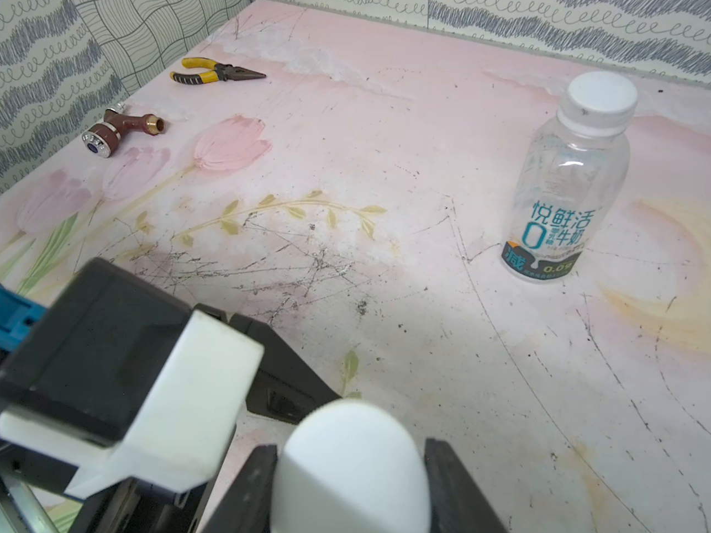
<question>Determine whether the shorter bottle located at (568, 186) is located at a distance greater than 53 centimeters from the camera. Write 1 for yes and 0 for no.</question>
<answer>0</answer>
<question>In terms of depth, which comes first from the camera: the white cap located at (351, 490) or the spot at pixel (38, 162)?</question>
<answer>The white cap located at (351, 490).</answer>
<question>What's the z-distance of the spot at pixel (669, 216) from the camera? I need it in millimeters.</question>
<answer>Roughly 366 millimeters from the viewpoint.</answer>
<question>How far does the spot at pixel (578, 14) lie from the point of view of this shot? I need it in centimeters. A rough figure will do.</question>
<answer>That's 49 centimeters.</answer>
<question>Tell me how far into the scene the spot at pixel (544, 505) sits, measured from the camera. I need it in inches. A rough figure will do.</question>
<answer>10 inches, roughly.</answer>
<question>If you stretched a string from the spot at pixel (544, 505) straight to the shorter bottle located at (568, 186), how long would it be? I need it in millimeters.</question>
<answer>203 millimeters</answer>
